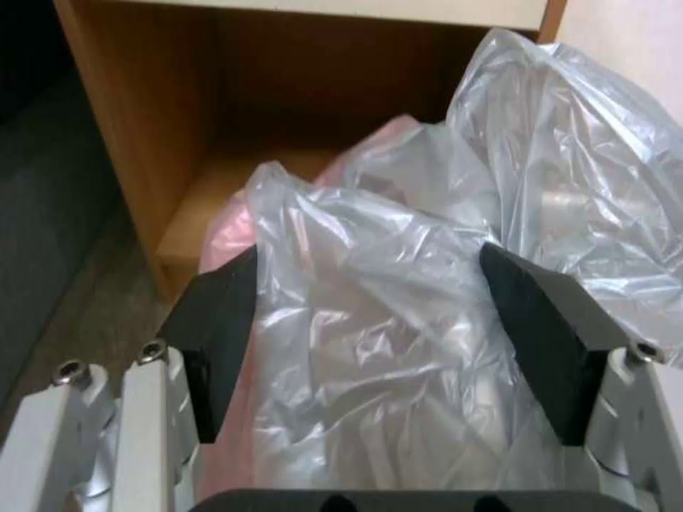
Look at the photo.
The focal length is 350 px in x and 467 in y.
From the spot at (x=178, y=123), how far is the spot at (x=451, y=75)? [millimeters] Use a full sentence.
A straight line from the spot at (x=178, y=123) to the spot at (x=451, y=75) would be 391 mm long.
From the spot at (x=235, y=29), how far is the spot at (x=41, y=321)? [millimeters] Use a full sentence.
A straight line from the spot at (x=235, y=29) to the spot at (x=41, y=321) would be 399 mm long.
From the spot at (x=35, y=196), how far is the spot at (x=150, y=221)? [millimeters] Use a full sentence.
A straight line from the spot at (x=35, y=196) to the spot at (x=150, y=221) would be 128 mm long.
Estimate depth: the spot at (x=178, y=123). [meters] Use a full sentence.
The spot at (x=178, y=123) lies at roughly 0.440 m from the camera.
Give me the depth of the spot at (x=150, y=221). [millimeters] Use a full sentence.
The distance from the camera to the spot at (x=150, y=221) is 398 mm.
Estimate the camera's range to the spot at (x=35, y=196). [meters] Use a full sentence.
The spot at (x=35, y=196) appears at a camera distance of 0.389 m.
